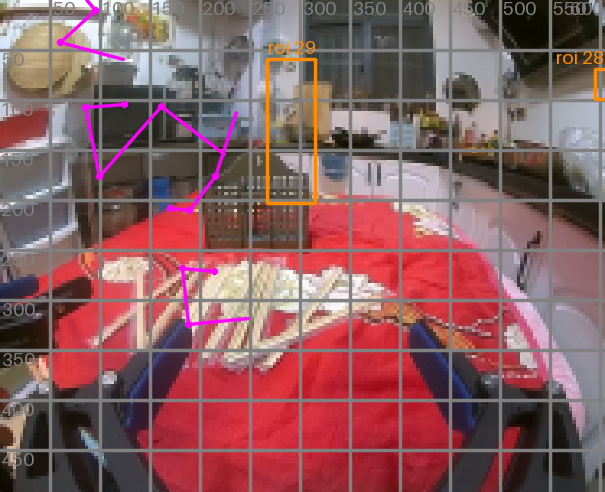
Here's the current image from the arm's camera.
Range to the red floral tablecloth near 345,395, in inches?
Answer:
6.8 in
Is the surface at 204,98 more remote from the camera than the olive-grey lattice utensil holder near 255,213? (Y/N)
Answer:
Y
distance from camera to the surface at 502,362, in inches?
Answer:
7.1 in
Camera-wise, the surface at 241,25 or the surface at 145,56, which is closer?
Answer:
the surface at 145,56
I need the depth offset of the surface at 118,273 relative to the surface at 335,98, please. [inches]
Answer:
-64.9 in
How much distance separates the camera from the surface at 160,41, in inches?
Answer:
43.9 in
